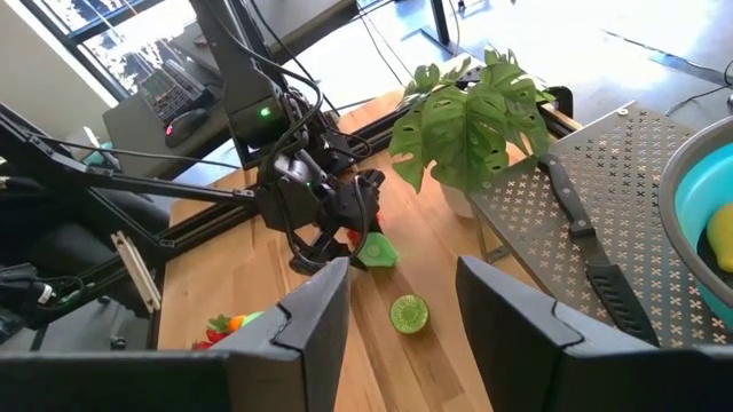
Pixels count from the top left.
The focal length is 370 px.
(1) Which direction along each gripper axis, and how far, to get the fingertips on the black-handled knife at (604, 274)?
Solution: Measured from the fingertips in gripper coordinates, the black-handled knife at (604, 274) lies 17.2 cm right, 9.8 cm down and 15.9 cm forward.
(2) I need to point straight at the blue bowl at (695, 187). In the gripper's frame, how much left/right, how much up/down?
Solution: The sideways and vertical offset from the gripper's axis to the blue bowl at (695, 187) is 21.7 cm right and 2.3 cm down.
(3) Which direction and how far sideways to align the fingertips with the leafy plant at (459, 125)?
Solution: Roughly 7.6 cm right for the leafy plant at (459, 125).
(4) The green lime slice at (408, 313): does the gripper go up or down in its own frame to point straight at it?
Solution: For pointing at the green lime slice at (408, 313), the required vertical shift in the gripper's frame is down.
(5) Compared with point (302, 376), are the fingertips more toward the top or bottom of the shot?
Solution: The fingertips are nearer the top of the shot than point (302, 376).
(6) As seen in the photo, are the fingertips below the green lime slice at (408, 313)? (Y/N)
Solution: N.
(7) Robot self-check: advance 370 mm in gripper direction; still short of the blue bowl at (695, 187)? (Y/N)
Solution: N
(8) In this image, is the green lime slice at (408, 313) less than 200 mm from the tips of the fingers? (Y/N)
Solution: N
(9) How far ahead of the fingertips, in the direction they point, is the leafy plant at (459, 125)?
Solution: 28.8 cm or so.
